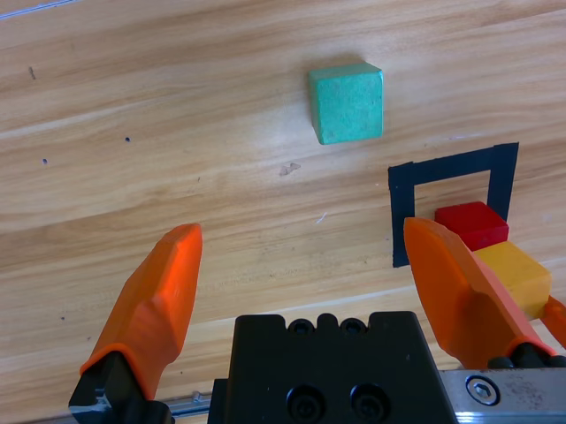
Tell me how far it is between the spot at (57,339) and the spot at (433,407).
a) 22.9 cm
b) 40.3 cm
b)
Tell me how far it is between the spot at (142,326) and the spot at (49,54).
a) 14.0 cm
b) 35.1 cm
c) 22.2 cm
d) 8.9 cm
c)
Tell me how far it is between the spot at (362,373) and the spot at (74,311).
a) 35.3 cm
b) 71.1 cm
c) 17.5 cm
a)
